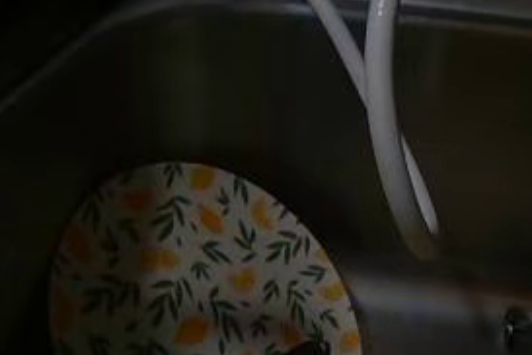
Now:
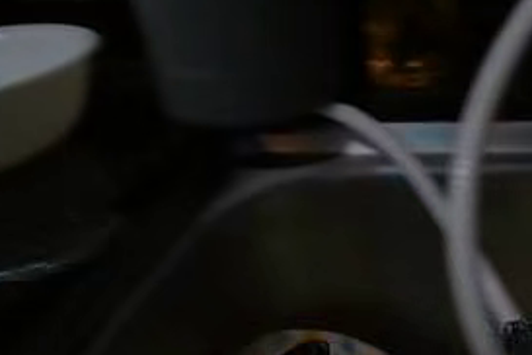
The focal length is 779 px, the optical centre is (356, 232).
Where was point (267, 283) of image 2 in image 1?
[162, 109]
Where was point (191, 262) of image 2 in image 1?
[84, 68]
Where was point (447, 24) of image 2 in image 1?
out of view
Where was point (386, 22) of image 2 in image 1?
out of view
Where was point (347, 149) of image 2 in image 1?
out of view
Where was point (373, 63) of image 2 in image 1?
out of view
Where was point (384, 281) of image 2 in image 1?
[283, 126]
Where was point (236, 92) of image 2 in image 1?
out of view
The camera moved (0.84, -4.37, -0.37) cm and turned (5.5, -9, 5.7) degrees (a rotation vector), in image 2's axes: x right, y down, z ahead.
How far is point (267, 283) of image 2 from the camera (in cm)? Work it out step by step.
In image 1: (162, 109)
Lens distortion: small
Corrected for the turn = (162, 109) rotated by (-5.5, 9, -5.7) degrees = (282, 200)
Parallax in y = 200 - 283 = -83 px
Pixels from centre = 200 - 232 = -32 px
Depth = (focal length · move down - pixels from centre · move ahead) / parallax = (779 · (-4.37) - (-32) · (-0.37)) / (-83) = (-3404.23 - 11.84) / (-83) = -3416.07 / (-83) = 41.2 cm
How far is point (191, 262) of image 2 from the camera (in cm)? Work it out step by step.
In image 1: (84, 68)
Lens distortion: small
Corrected for the turn = (84, 68) rotated by (-5.5, 9, -5.7) degrees = (207, 170)
Parallax in y = 170 - 262 = -92 px
Pixels from centre = 170 - 232 = -62 px
Depth = (focal length · move down - pixels from centre · move ahead) / parallax = (779 · (-4.37) - (-62) · (-0.37)) / (-92) = (-3404.23 - 22.94) / (-92) = -3427.17 / (-92) = 37.3 cm
